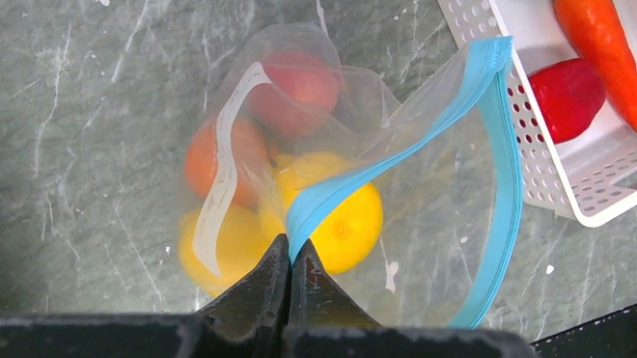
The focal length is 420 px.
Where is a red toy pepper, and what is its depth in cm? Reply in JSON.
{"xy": [566, 85], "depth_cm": 35.3}
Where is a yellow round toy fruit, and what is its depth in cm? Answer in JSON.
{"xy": [346, 233], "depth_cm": 24.1}
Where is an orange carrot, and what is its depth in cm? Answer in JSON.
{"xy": [583, 3], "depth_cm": 37.9}
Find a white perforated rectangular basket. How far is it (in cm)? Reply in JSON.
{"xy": [583, 173], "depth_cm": 42.4}
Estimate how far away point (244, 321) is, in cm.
7.6
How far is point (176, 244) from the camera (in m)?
0.375
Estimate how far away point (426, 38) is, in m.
0.397
